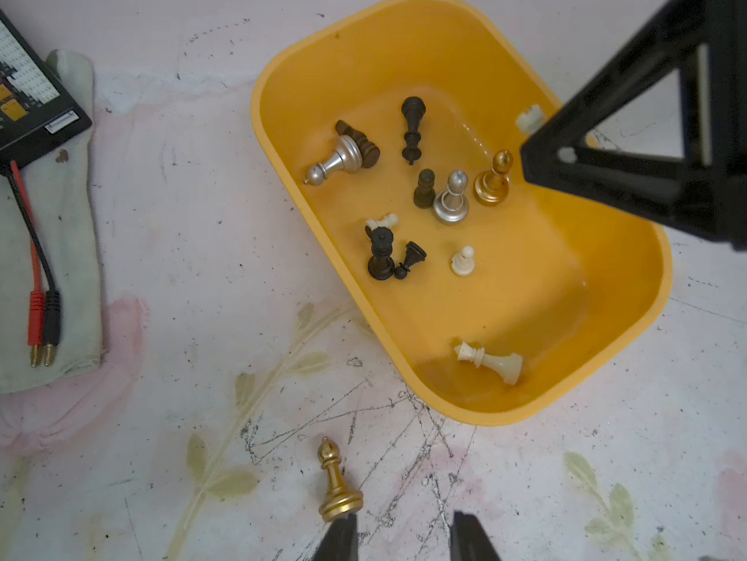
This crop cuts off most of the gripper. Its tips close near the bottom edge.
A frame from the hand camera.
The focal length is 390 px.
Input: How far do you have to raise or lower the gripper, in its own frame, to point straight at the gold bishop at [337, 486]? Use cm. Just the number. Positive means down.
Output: 9.0
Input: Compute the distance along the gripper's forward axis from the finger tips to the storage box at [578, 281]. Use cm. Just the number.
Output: 18.9
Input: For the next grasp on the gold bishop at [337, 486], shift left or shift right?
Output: left
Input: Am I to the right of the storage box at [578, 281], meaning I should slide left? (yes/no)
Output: no
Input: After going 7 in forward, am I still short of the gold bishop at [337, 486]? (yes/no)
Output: no
